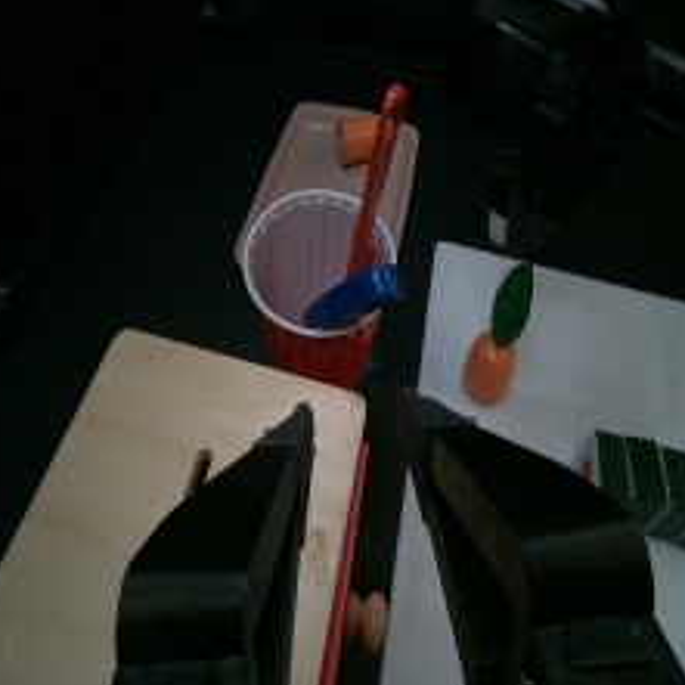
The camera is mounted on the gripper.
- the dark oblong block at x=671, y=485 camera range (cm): 31.3
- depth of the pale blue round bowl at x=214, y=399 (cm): no pale blue round bowl visible
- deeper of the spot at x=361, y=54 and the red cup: spot at x=361, y=54
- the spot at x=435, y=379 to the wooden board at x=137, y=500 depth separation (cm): 16.8
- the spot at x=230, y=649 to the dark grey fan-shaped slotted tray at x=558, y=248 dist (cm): can't see any dark grey fan-shaped slotted tray
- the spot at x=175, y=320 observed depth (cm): 42.4
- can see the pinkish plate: 1
